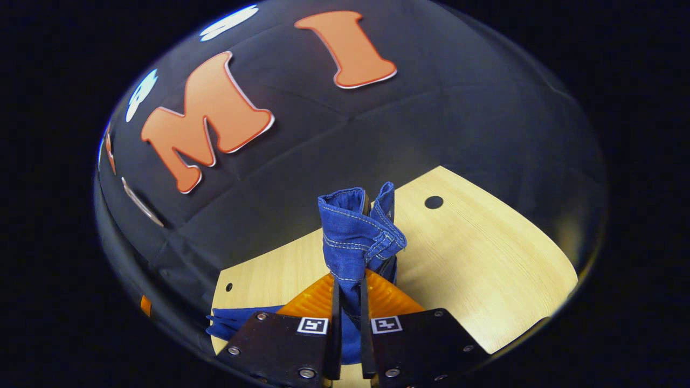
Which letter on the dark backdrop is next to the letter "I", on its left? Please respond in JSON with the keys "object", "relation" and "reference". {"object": "letter M", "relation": "next to, on the left of", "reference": "letter I"}
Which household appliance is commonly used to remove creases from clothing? An iron.
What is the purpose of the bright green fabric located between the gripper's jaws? The fabric is blue, not green.
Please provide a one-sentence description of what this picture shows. A wide-angle view from a gripper shows its jaws at a piece of blue fabric with pale stitching over a light wooden table, with a dark backdrop bearing large letters behind it.
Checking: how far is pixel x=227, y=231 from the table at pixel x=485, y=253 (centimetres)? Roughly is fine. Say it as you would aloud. Seventy-three centimetres.
